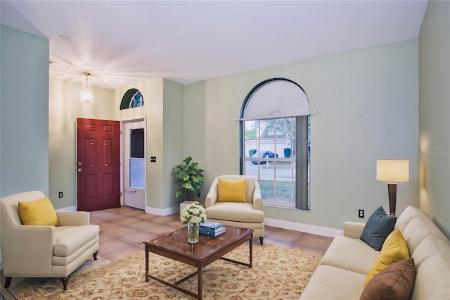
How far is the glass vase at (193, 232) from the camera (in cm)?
247.9
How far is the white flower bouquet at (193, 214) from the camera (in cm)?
246.1
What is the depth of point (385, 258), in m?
1.52
